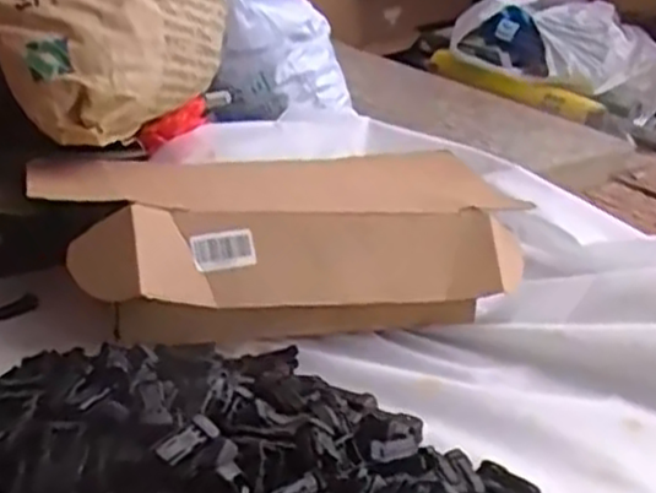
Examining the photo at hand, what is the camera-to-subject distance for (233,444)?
0.513 m

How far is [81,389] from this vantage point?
0.593 meters

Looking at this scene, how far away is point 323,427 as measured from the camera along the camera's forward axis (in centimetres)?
54.3

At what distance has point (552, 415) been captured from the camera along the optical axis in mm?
681

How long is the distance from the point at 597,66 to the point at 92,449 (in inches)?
55.08

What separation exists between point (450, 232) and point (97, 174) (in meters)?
0.367

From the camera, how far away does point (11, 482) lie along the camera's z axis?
21.06 inches

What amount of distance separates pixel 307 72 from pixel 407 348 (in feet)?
1.886

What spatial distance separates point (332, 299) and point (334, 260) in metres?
0.033

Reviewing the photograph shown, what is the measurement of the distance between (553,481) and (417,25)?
1605mm

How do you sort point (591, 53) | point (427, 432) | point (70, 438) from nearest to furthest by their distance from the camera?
1. point (70, 438)
2. point (427, 432)
3. point (591, 53)

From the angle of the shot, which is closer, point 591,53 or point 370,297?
point 370,297

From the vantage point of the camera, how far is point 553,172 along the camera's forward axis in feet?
4.637

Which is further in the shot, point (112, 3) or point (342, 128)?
point (342, 128)

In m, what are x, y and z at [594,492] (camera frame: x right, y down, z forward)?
(0.177, 0.163, 0.598)

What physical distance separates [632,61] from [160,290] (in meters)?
1.316

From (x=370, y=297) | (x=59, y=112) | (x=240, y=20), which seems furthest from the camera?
(x=240, y=20)

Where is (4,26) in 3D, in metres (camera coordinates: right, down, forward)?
(-0.297, -0.202, 0.819)

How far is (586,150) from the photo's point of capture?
1.566 metres

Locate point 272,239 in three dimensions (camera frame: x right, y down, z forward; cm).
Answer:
(-4.4, -0.5, 72.2)

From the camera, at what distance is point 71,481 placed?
20.29 inches

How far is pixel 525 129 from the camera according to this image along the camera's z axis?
160.1 centimetres
